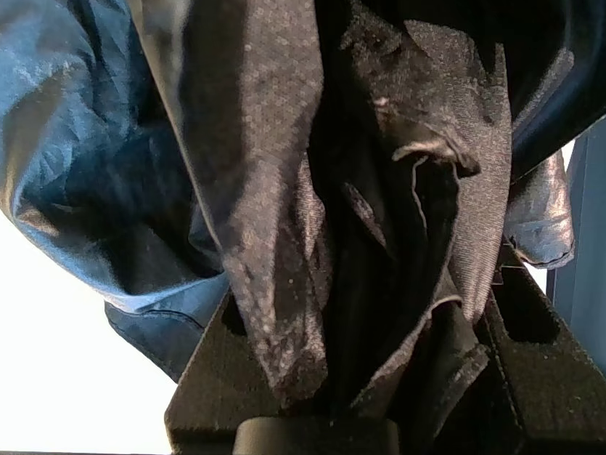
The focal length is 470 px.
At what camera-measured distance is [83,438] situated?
296 mm

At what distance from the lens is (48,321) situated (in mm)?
269

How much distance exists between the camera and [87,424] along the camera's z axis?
0.296 m

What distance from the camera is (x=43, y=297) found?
0.869ft

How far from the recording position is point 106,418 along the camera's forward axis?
0.304 meters

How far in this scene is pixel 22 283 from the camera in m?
0.256
